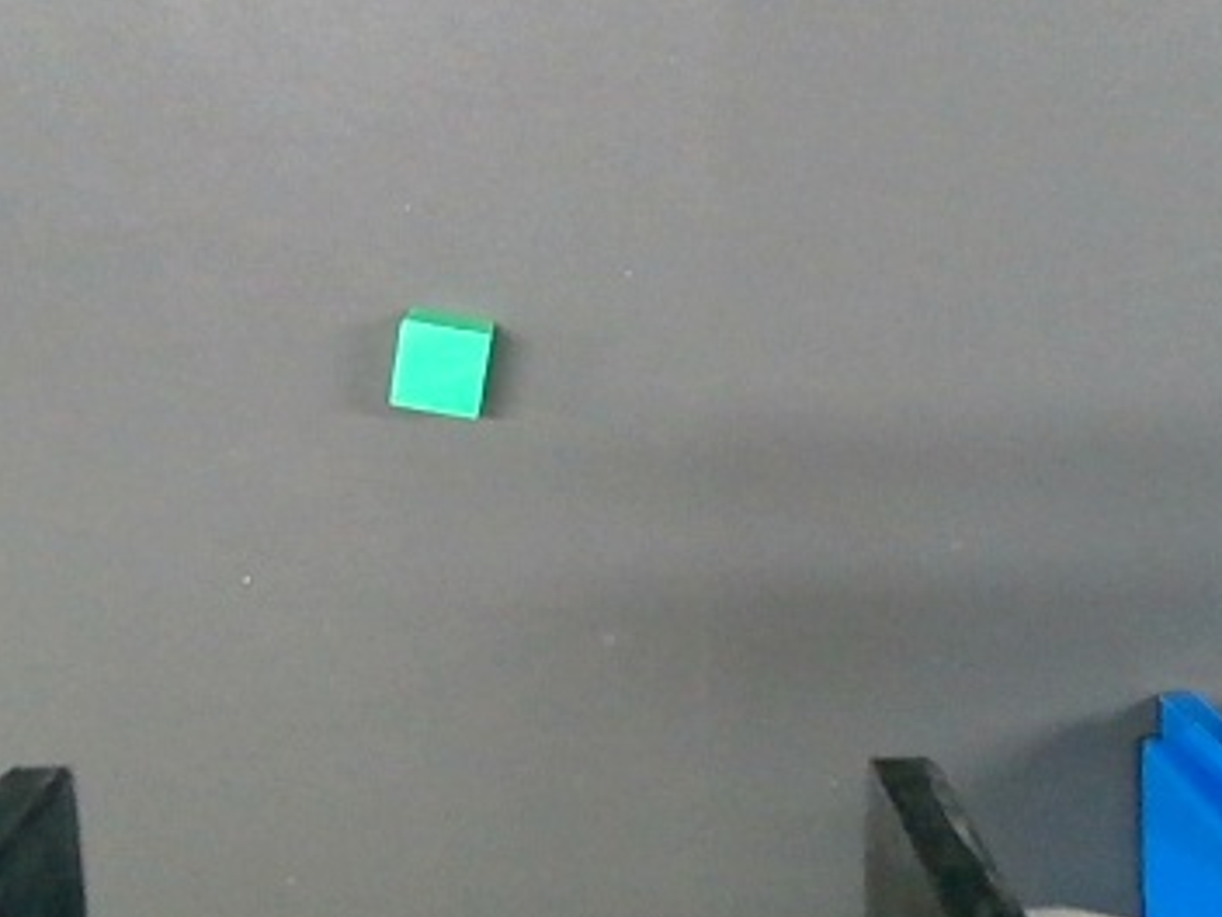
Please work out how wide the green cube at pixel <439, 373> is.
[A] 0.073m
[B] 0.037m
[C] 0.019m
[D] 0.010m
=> B
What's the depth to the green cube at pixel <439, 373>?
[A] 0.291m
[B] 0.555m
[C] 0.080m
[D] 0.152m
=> B
